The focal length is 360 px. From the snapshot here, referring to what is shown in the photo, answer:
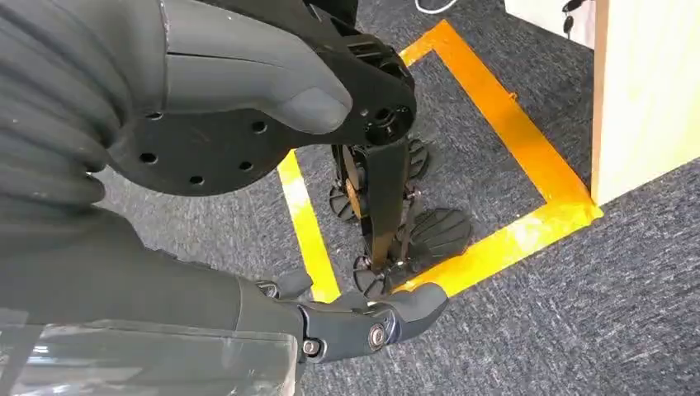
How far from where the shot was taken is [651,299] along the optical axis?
47.0 cm

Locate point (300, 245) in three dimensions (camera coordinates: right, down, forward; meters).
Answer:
(-0.111, 0.099, 0.785)

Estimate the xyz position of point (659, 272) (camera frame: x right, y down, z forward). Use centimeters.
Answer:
(41.7, 9.7, 47.6)

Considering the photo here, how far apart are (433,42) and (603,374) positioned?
700 millimetres

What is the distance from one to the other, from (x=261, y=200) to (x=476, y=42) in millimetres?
611

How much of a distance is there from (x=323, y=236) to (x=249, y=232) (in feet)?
0.71

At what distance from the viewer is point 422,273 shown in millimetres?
629

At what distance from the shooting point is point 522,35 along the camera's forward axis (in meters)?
0.71

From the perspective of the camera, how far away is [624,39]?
266 mm

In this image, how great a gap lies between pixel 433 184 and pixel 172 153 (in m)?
0.55

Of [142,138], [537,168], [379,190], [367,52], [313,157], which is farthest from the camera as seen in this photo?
[313,157]

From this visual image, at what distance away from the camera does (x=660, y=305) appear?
0.46m

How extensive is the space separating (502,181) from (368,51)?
16.88 inches

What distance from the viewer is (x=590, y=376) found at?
0.47 meters

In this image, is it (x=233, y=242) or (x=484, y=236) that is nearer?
(x=484, y=236)

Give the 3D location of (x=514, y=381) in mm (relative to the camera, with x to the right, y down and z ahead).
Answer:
(235, 260, 507)

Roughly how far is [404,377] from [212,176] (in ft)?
1.63

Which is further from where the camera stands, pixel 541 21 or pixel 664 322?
pixel 541 21

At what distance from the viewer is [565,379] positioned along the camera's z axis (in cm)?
48.2

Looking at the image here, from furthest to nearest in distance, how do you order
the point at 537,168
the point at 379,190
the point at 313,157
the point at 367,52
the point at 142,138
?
the point at 313,157, the point at 537,168, the point at 379,190, the point at 367,52, the point at 142,138

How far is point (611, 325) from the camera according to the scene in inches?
18.88

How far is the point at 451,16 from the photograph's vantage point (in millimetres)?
816

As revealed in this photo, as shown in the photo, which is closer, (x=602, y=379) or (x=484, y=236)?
(x=602, y=379)
